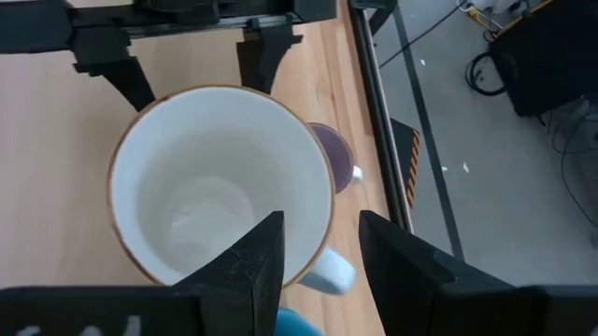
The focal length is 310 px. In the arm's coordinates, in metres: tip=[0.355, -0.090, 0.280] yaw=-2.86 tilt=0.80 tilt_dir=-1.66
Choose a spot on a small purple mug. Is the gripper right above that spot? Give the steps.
Small purple mug: at (348, 173)
Where the gripper would land: (296, 234)
Error right in the picture ~ 0.121 m
Error up in the picture ~ 0.102 m
Picture right, in the arm's axes = (cos(yaw), sin(yaw)) = (cos(-2.86), sin(-2.86)) = (-0.961, -0.278)
Picture up, in the arm's axes = (-sin(yaw), cos(yaw)) = (0.278, -0.961)
Move = error right * picture right + error up * picture up = 0.121 * (-0.961, -0.278) + 0.102 * (0.278, -0.961) = (-0.088, -0.132) m
New position = tip + move = (0.355, -0.090) + (-0.088, -0.132) = (0.267, -0.222) m
Length of the move = sqrt((-0.088)**2 + (-0.132)**2) = 0.159 m
Lined up (within 0.02 m)? 0.159 >= 0.02, so no
